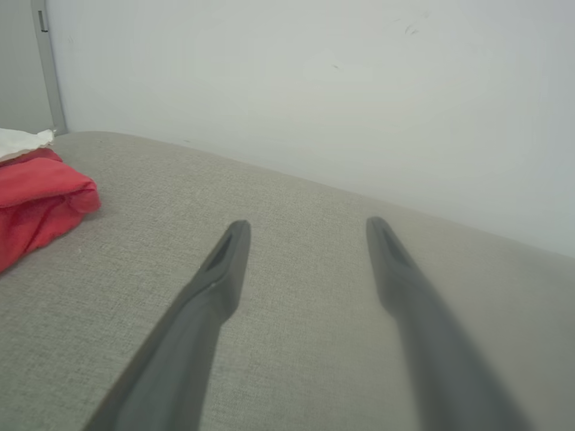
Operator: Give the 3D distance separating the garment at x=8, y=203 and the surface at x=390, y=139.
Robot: 21.9 inches.
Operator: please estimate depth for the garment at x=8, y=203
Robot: 9.1 inches.
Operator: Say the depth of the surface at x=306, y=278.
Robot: 11.3 inches.
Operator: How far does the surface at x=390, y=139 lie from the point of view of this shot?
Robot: 22.4 inches.
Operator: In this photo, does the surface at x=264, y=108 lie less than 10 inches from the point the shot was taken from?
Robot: No.
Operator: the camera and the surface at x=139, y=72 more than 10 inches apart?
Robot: Yes.
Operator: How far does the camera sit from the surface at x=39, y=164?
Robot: 11.1 inches.
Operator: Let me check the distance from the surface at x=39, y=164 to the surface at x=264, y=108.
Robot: 15.4 inches.
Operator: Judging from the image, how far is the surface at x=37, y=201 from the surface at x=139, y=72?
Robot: 17.2 inches.
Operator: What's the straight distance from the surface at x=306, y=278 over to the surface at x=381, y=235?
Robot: 8.0 inches.
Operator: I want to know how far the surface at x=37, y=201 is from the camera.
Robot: 10.3 inches.
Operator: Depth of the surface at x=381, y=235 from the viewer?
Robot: 3.6 inches.
